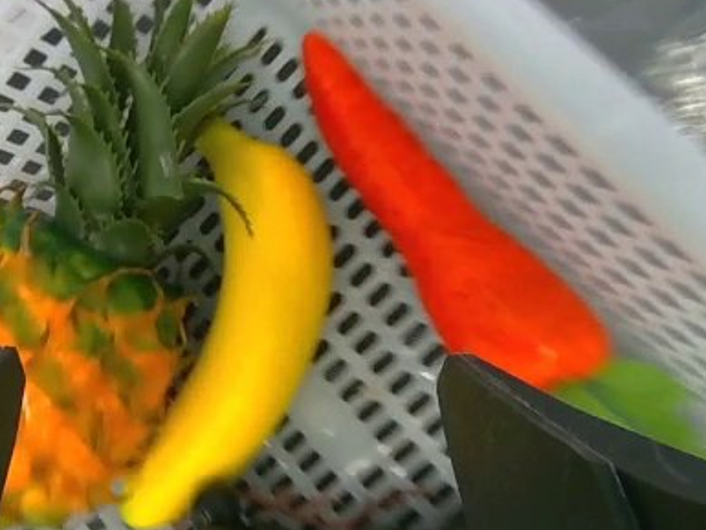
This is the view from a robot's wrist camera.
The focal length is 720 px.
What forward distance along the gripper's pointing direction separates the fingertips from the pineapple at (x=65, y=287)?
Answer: About 5.8 cm
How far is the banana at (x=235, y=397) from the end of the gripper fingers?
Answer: About 10.4 cm
